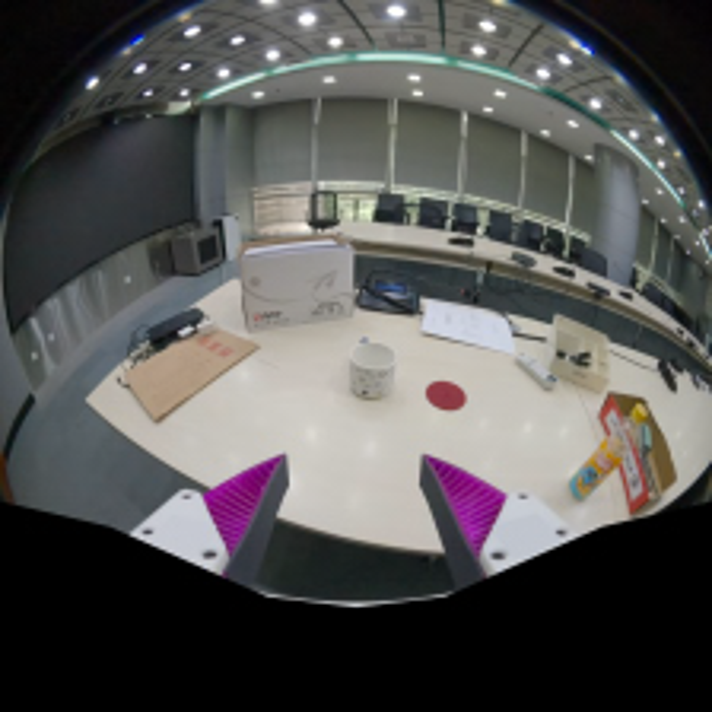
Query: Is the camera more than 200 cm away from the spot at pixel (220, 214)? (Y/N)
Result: Y
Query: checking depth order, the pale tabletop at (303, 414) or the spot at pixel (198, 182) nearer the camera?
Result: Should be the pale tabletop at (303, 414).
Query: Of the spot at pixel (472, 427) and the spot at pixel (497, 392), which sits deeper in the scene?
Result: The spot at pixel (497, 392).
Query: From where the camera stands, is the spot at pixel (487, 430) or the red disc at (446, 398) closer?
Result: The spot at pixel (487, 430), by the look of it.
